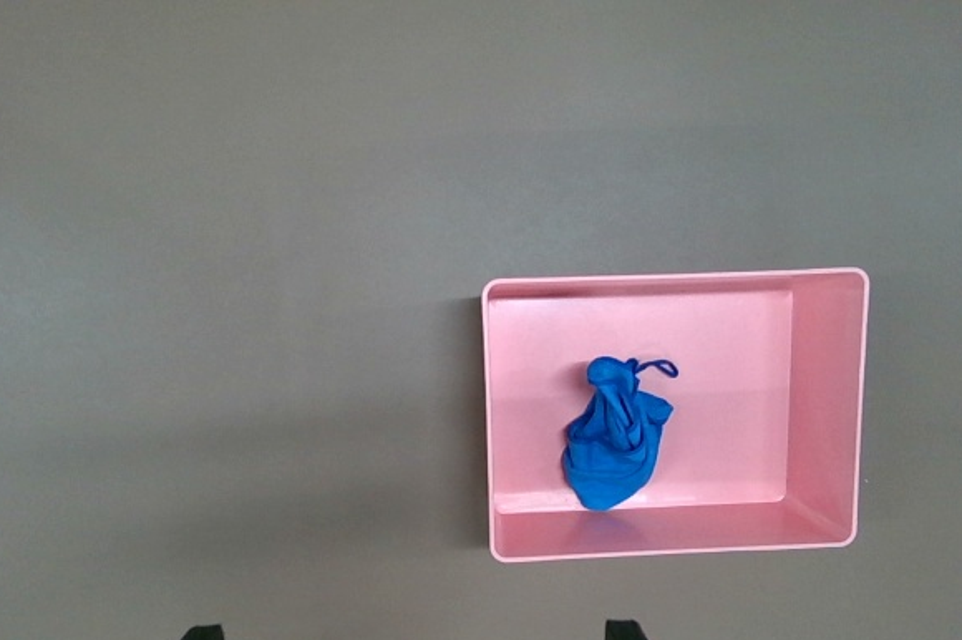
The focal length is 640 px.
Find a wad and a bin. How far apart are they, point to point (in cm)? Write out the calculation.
Wad: pixel (616, 440), depth: about 59.6 cm
Bin: pixel (670, 544), depth: about 56.7 cm
Gap in the image plane: about 10.0 cm
Depth gap = 59.6 - 56.7 = 2.9 cm
Distance = sqrt(gap in the image plane^2 + depth gap^2) = sqrt(10.0^2 + 2.9^2) = 10.4 cm
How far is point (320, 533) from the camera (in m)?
0.641
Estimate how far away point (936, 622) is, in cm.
66.5
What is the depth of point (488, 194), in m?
0.596
